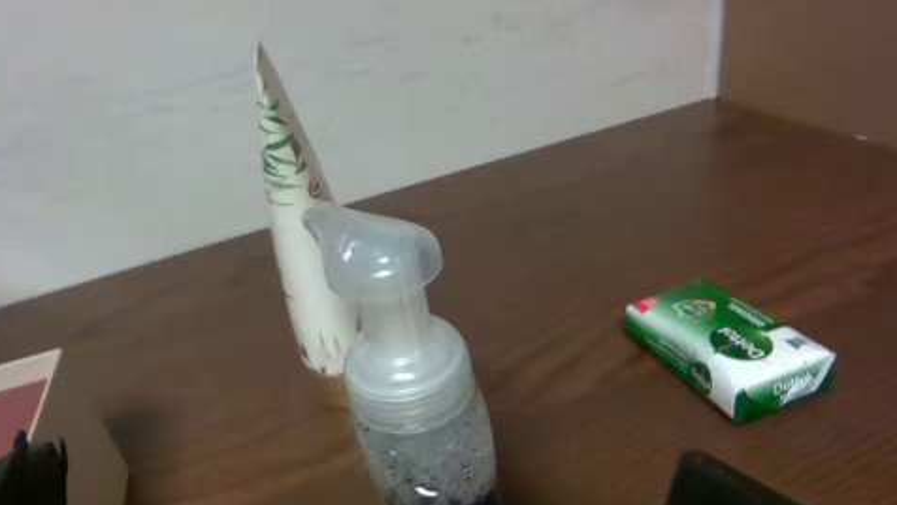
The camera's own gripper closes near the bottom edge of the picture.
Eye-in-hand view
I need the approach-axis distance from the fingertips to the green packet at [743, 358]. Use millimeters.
~184 mm
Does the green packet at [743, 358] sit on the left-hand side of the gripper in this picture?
no
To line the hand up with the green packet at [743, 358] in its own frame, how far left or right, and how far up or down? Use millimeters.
right 186 mm; down 92 mm
